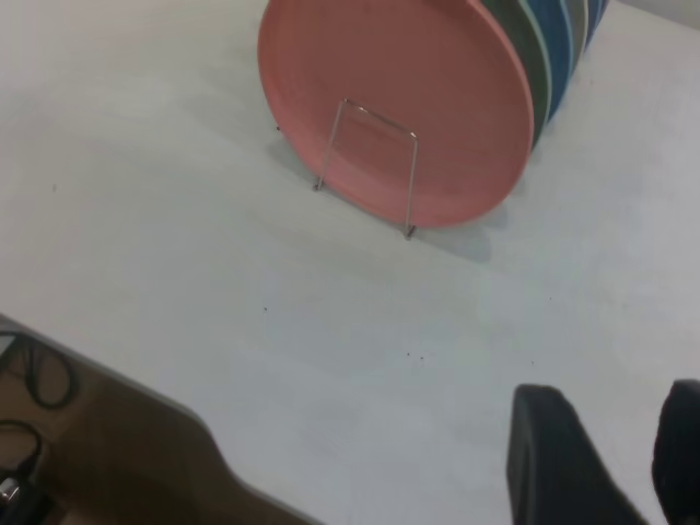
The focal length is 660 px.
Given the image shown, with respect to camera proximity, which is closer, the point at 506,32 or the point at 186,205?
the point at 506,32

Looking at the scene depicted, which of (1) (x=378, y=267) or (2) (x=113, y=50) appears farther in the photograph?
(2) (x=113, y=50)

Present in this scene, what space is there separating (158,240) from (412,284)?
19.2cm

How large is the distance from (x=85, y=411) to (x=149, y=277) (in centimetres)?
95.8

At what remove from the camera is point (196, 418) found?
429 mm

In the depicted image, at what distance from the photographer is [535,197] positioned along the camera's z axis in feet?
1.789

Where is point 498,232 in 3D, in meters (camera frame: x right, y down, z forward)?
(0.121, -0.028, 0.524)

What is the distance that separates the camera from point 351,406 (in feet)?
1.445

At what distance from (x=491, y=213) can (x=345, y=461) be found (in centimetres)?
23.2

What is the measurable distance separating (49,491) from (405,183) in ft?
3.450

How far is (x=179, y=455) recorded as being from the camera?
1281 millimetres

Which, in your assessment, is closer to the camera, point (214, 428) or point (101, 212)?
point (214, 428)

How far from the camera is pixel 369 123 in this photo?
484mm

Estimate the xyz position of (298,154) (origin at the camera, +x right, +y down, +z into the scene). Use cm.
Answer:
(-3.6, -8.8, 51.8)

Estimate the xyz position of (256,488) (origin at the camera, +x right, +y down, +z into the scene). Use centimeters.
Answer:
(-5.4, 13.5, 40.9)

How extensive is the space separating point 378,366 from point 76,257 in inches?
9.12

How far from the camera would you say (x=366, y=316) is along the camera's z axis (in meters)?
0.476

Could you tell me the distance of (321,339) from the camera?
18.26 inches

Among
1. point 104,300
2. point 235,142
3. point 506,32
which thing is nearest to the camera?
point 506,32

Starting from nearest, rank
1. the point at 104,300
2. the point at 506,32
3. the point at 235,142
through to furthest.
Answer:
the point at 506,32 < the point at 104,300 < the point at 235,142

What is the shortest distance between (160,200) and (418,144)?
20.2 centimetres

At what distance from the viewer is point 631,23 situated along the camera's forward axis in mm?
671

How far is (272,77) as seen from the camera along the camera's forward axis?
486mm
